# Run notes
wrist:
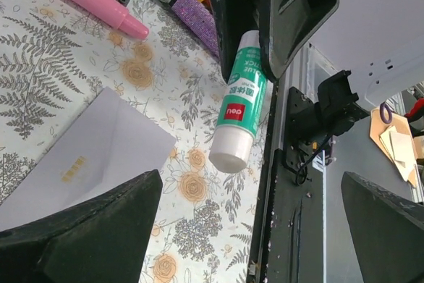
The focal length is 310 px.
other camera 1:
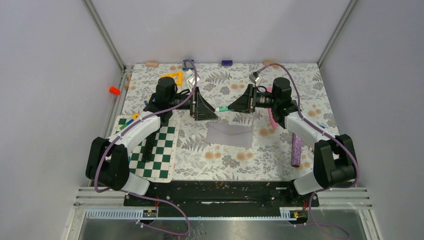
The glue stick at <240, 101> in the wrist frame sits 6 in from the camera.
